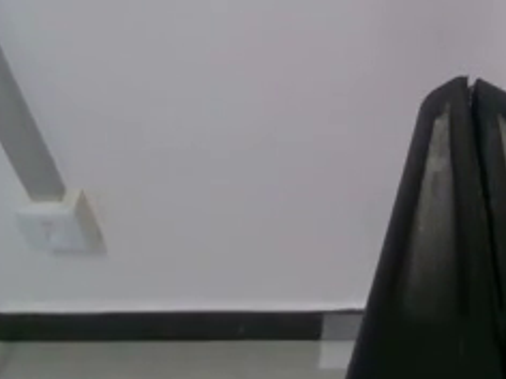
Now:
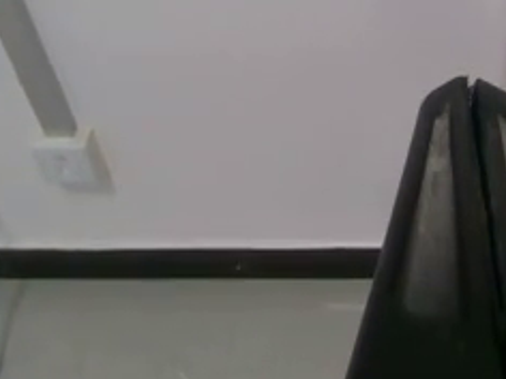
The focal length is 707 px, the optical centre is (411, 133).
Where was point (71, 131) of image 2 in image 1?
[59, 195]
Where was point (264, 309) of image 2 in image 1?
[270, 377]
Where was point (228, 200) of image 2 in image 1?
[231, 263]
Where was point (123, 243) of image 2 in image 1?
[116, 305]
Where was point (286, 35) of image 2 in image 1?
[298, 95]
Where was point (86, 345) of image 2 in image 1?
out of view
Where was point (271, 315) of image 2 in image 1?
out of view
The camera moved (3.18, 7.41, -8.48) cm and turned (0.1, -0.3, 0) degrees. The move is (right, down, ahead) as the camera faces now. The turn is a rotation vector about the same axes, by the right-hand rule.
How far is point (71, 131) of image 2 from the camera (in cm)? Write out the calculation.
Same point in image 1: (59, 195)
Lens distortion: small
With the camera's turn undone = (59, 195) rotated by (-0.1, 0.3, 0) degrees = (64, 196)
Shift in y = 196 - 131 = 65 px
Pixels from centre = 196 - 133 = 63 px
Depth = (focal length * move down - pixels from centre * move ahead) / shift = (707 * 7.41 - 63 * (-8.48)) / 65 = (5238.87 - (-534.24)) / 65 = 5773.11 / 65 = 88.8 cm
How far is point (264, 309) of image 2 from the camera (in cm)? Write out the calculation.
Same point in image 1: (270, 377)
Lens distortion: small
With the camera's turn undone = (270, 377) rotated by (-0.1, 0.3, 0) degrees = (274, 378)
Shift in y = 378 - 309 = 69 px
Pixels from centre = 378 - 133 = 245 px
Depth = (focal length * move down - pixels from centre * move ahead) / shift = (707 * 7.41 - 245 * (-8.48)) / 69 = (5238.87 - (-2077.6)) / 69 = 7316.47 / 69 = 106.0 cm
